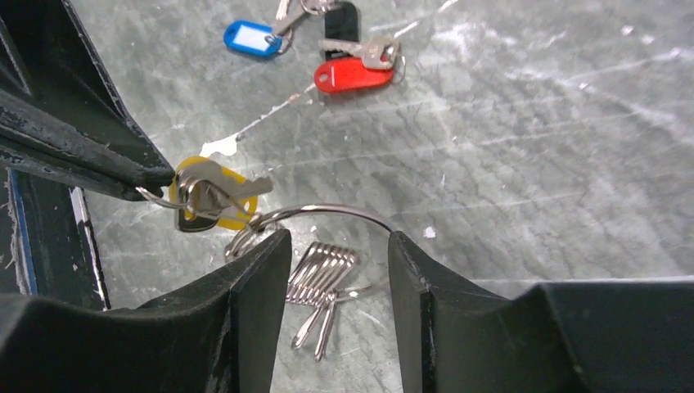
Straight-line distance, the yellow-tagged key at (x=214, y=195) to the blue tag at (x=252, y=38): 167 mm.
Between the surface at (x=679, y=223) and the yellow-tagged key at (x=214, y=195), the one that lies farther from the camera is the surface at (x=679, y=223).
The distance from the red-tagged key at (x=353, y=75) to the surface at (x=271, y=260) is 139 mm.
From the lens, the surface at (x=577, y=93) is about 183 mm away.
